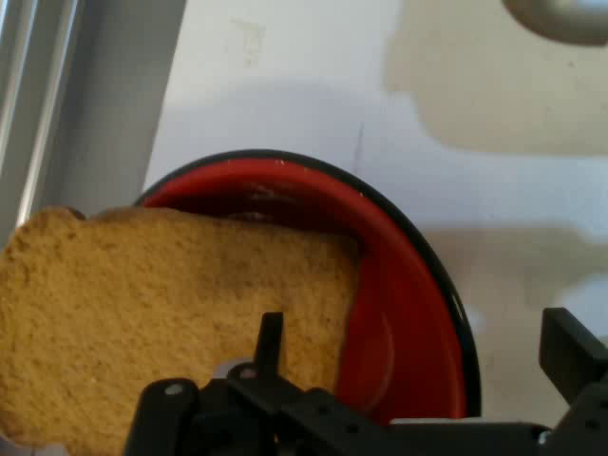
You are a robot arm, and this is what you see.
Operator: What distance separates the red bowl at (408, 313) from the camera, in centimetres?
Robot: Close to 21.1 cm.
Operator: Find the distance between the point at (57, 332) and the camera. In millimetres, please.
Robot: 203 mm from the camera.
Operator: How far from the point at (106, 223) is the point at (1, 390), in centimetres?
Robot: Roughly 7.0 cm in a straight line.
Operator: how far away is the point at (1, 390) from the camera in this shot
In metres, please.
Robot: It's roughly 0.203 m from the lens.
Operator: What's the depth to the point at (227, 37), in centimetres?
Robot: Estimated at 26.6 cm.
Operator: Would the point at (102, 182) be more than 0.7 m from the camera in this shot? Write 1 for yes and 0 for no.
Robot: 0
